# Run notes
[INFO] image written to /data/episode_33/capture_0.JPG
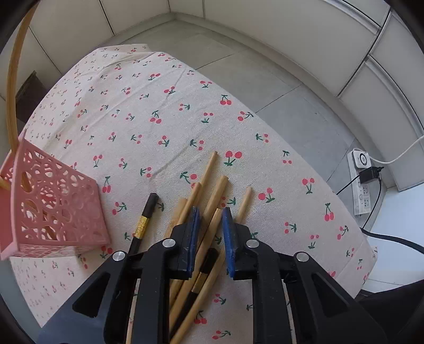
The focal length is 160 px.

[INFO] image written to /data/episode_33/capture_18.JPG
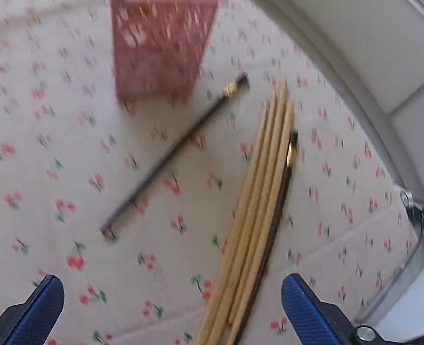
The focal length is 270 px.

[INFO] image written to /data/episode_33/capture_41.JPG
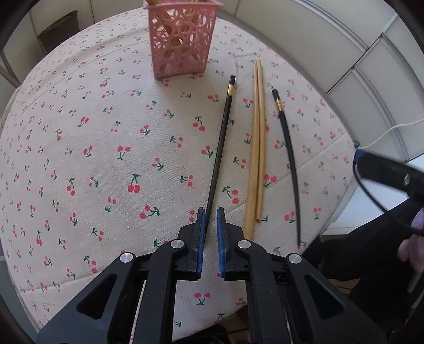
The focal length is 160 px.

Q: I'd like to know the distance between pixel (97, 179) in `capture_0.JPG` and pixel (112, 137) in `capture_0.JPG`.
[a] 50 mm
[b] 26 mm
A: [a] 50 mm
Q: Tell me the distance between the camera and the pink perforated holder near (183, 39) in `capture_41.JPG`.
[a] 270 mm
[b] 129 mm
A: [b] 129 mm
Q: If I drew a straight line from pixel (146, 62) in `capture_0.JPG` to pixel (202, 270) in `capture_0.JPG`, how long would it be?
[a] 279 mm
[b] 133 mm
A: [a] 279 mm
